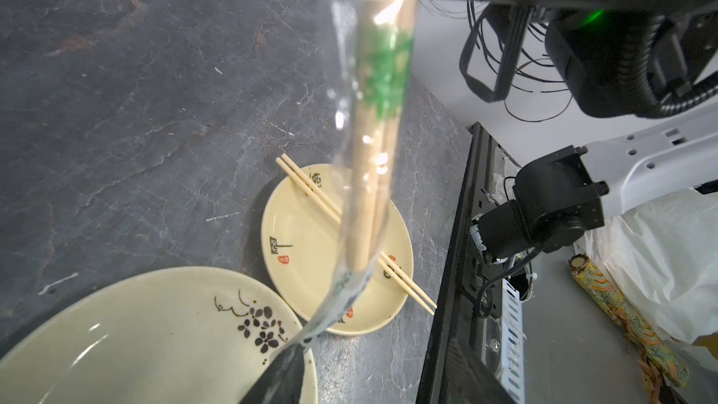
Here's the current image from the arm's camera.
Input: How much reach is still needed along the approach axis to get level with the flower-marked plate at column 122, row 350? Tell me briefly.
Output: Around 30 millimeters forward.
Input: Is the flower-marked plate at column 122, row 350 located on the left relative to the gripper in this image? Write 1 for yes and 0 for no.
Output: 1
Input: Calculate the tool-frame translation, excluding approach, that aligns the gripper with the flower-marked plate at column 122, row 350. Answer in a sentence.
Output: It's 135 millimeters left and 43 millimeters down in the gripper's frame.
